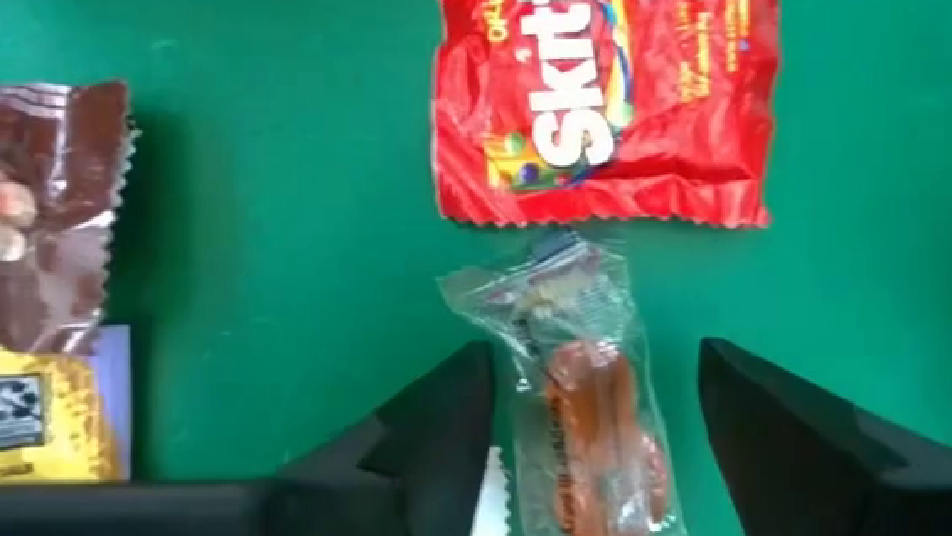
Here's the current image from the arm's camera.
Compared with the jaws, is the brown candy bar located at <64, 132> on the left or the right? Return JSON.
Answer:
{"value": "left"}
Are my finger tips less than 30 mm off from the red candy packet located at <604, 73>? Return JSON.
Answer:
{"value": false}
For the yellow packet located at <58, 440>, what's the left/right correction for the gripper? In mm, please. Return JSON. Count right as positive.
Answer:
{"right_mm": -87}
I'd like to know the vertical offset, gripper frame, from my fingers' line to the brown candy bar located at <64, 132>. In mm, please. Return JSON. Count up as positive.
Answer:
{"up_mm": 47}
